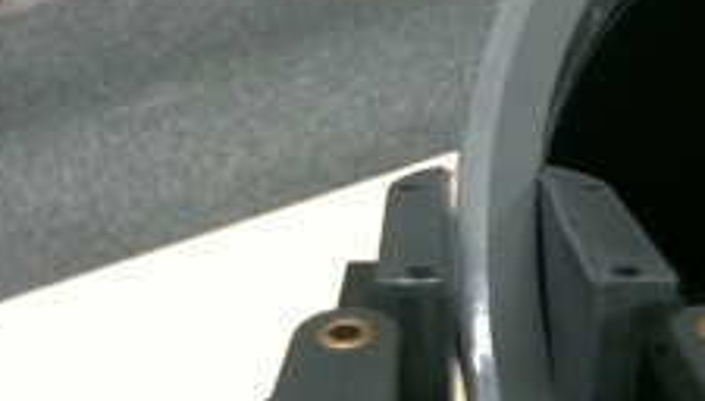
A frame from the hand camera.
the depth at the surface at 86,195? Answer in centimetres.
124

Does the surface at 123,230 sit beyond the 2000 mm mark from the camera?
No.

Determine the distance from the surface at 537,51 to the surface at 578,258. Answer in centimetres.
4

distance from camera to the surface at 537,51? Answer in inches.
4

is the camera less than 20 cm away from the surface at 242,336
No.

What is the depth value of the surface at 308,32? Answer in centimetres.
137

